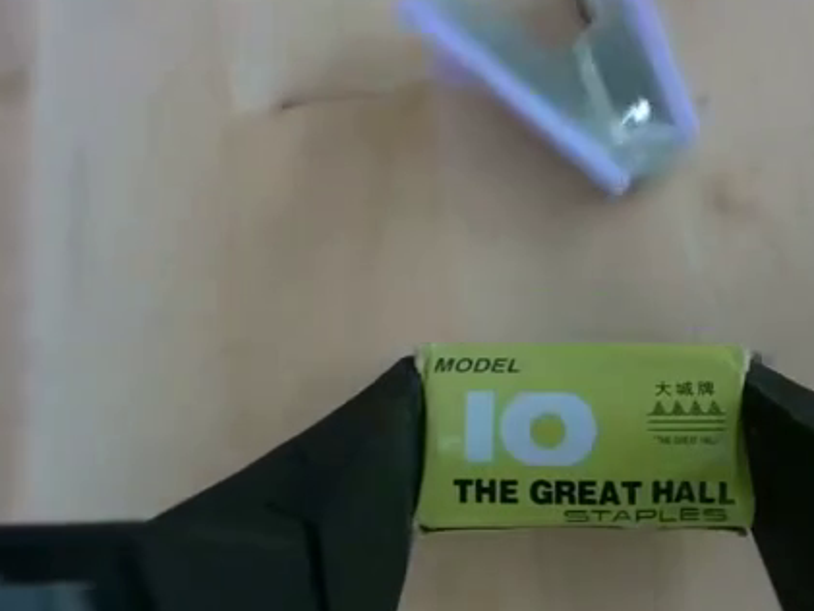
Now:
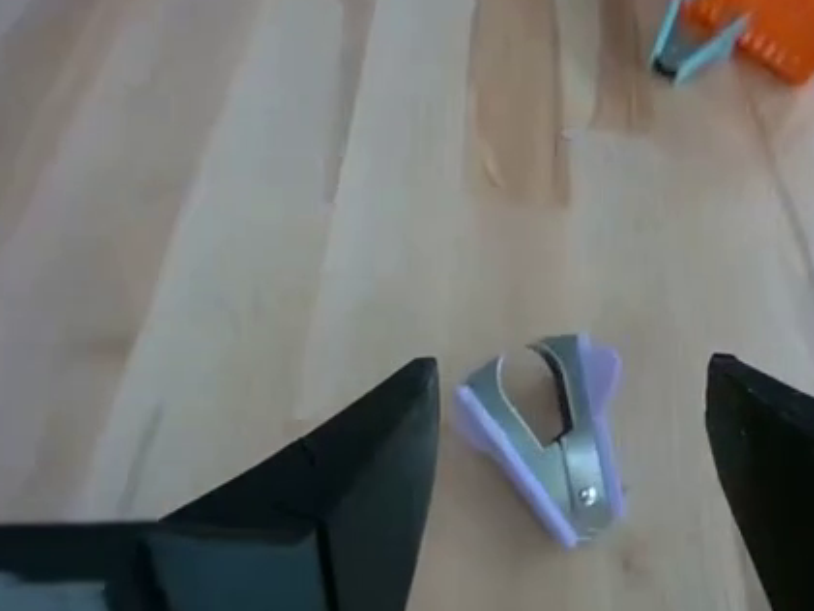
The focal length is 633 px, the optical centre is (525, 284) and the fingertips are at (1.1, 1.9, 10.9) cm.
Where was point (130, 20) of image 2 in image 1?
out of view
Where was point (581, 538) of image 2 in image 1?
[638, 175]
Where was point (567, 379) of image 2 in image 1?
out of view
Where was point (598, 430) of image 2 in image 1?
[637, 13]
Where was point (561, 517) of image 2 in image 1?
[599, 151]
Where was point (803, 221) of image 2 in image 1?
out of view
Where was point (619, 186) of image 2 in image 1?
out of view
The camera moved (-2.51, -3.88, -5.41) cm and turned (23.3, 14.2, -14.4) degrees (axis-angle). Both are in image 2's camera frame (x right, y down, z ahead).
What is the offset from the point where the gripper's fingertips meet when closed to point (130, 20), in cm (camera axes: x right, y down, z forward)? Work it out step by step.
Match in image 1: out of view, so can't triangulate
Depth by eye ≈ 24.7 cm
Right of the camera ≈ -15.6 cm
Down from the camera ≈ -10.5 cm
Offset = (right, down, depth) − fingertips = (-15.6, -10.5, 24.7) − (1.1, 1.9, 10.9) = (-16.7, -12.4, 13.8) cm
Between the fingers? no
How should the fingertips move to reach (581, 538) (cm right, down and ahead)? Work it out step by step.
Match in image 1: (638, 175)
Lens distortion: small
Without the rotation = (638, 175) rotated by (-23.3, -14.2, 14.4) degrees = (471, 447)
Disparity in x = 471 − 581 = -110 px
Pixels from centre = 471 − 525 = -54 px
Depth = (focal length × move right − pixels from centre × move ahead) / disparity = (633 × (-2.51) − (-54) × (-5.41)) / (-110) = (-1588.83 − 292.14) / (-110) = -1880.97 / (-110) = 17.1 cm
Right of the camera = (x − centre x) × depth / focal length = (581 − 525) × 17.1 / 633 = 1.5 cm
Down from the camera = (y − centre y) × depth / focal length = (538 − 284) × 17.1 / 633 = 6.9 cm
Offset = (right, down, depth) − fingertips = (1.5, 6.9, 17.1) − (1.1, 1.9, 10.9) = (0.4, 5.0, 6.2) cm
Between the fingers? no
